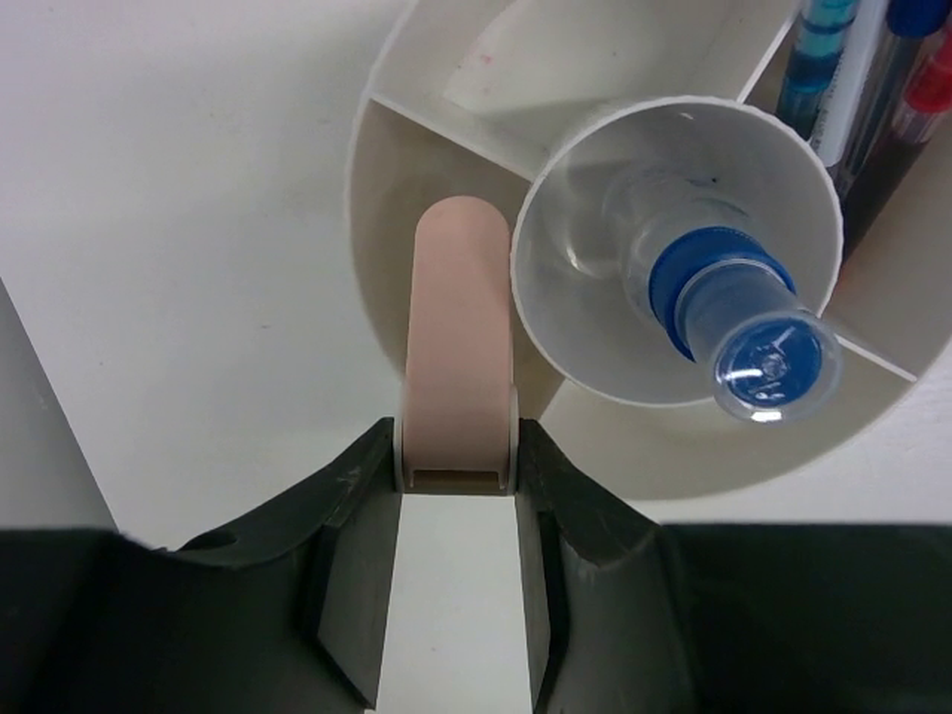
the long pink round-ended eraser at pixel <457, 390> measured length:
7 centimetres.
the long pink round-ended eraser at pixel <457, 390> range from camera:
13 centimetres.
